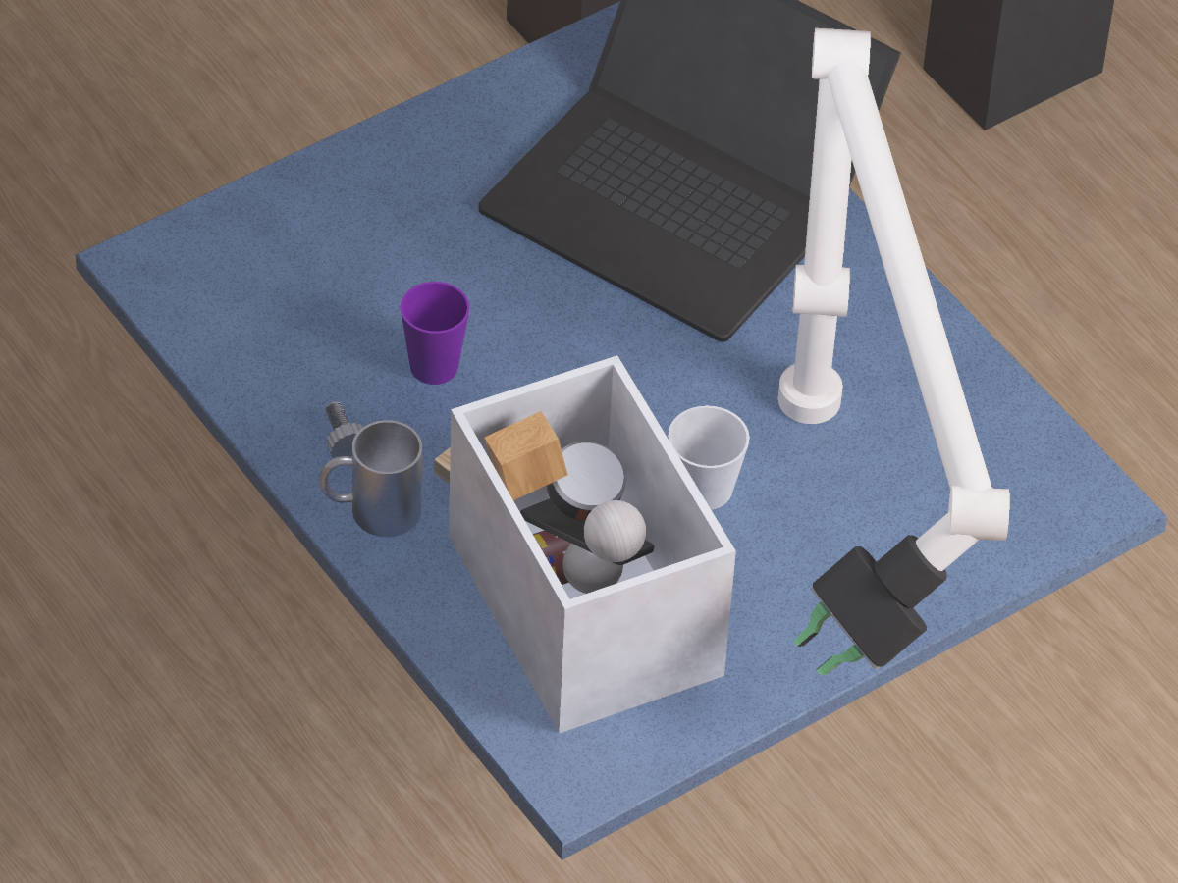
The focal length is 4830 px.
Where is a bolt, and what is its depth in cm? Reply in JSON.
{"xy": [341, 431], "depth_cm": 546.4}
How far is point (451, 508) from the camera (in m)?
5.38
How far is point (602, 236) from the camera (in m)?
5.71
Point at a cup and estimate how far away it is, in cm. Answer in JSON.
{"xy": [711, 449], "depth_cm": 548.4}
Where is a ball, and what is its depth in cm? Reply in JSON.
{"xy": [589, 570], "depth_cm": 528.4}
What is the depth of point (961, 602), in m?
5.39
